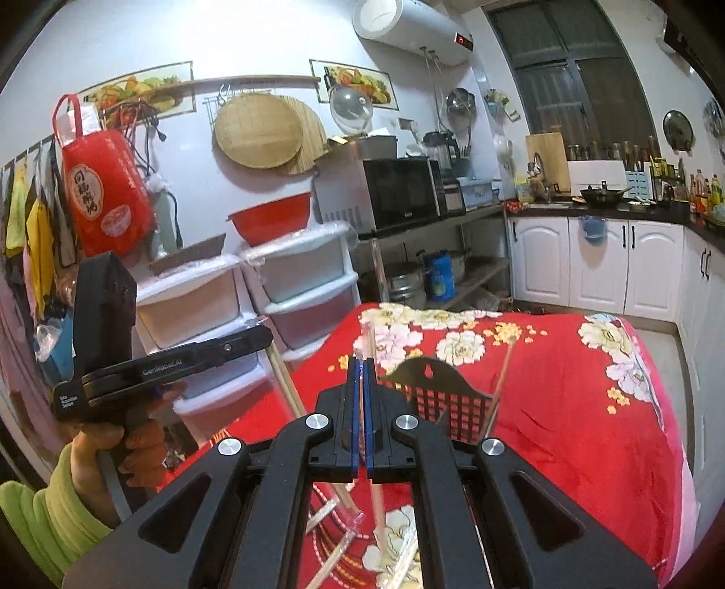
the spot at pixel 242,90 depth (from camera) (m) ... 0.855
the spot at pixel 129,348 camera depth (m) ... 0.170
Euclidean distance the spot at pixel 574,201 to the spot at pixel 342,79 (m) ... 1.621
depth of the spot at pixel 342,79 (m) ... 1.149
Euclidean the spot at pixel 576,366–the spot at pixel 498,161 (m) ... 1.822
depth at the spot at pixel 182,427 (m) ... 0.813
nearest pick (the spot at pixel 576,366, the spot at pixel 498,161) ... spot at pixel 576,366
